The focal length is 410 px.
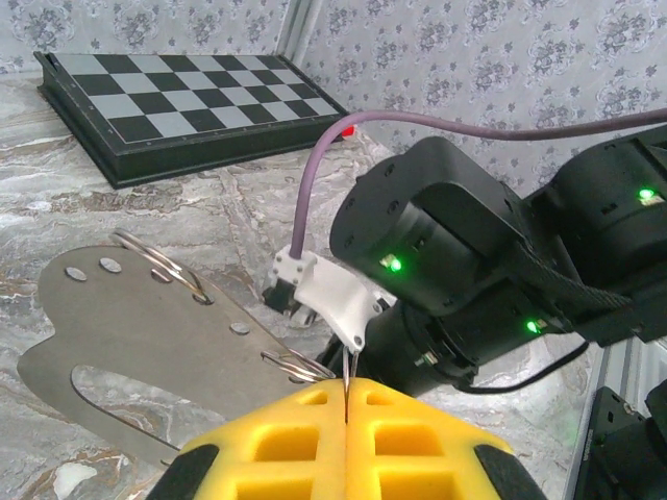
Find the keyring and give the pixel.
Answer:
(346, 367)

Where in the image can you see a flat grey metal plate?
[126, 314]

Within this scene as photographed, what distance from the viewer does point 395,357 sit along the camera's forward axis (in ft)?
0.779

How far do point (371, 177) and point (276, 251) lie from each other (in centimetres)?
25.0

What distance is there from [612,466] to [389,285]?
373 mm

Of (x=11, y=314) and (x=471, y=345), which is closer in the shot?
(x=471, y=345)

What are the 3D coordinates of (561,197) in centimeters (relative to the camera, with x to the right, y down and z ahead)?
(11.1, -2.7, 20.2)

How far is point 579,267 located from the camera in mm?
184

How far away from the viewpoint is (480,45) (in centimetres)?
62.6

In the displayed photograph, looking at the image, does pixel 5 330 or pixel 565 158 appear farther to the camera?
pixel 565 158

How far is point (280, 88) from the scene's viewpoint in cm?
59.7

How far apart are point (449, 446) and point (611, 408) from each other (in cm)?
51.9

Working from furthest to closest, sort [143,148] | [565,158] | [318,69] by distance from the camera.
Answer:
[318,69] > [565,158] > [143,148]

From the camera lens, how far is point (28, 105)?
43.5 centimetres

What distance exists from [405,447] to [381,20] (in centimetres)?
76.5

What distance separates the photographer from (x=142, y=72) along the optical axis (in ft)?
1.596

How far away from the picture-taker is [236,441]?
0.214 feet

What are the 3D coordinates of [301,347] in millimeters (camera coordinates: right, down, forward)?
(-33, 87, 368)

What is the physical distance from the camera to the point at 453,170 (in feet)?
0.538
